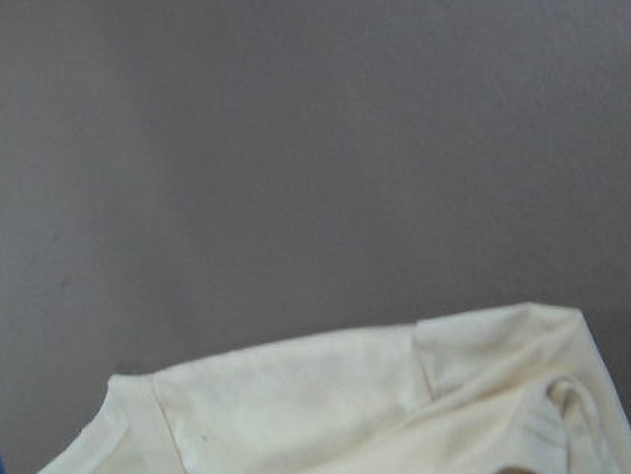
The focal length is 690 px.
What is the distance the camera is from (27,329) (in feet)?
1.034

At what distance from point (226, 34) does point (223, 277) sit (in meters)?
0.097

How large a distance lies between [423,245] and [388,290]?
2.1cm

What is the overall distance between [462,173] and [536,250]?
3.6cm

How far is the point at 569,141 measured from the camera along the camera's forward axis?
0.738 ft

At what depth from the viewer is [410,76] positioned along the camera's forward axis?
0.247 metres

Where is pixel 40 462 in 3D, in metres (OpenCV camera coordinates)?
(-0.124, 0.102, 0.308)

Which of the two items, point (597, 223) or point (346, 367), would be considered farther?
point (346, 367)

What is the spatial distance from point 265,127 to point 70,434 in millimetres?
161

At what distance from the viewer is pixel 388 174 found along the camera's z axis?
248mm

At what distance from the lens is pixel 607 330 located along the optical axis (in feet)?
0.712

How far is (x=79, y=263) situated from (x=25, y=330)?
44 mm

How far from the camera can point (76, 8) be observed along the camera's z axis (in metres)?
0.314

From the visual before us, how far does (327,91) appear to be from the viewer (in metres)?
0.260

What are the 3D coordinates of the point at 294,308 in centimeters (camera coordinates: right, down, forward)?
(-0.8, 2.7, 26.1)

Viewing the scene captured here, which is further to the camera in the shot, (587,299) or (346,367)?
(346,367)

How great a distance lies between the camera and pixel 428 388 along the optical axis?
0.748 feet

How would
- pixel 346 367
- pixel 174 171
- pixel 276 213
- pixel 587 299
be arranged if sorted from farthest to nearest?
1. pixel 174 171
2. pixel 276 213
3. pixel 346 367
4. pixel 587 299

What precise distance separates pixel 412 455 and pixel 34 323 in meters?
0.185

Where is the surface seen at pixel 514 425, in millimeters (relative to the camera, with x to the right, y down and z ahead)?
(61, 58, 209)

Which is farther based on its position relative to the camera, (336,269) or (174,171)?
(174,171)

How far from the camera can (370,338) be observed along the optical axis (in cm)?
23.9

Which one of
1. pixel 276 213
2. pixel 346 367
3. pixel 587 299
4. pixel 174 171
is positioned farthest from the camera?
pixel 174 171
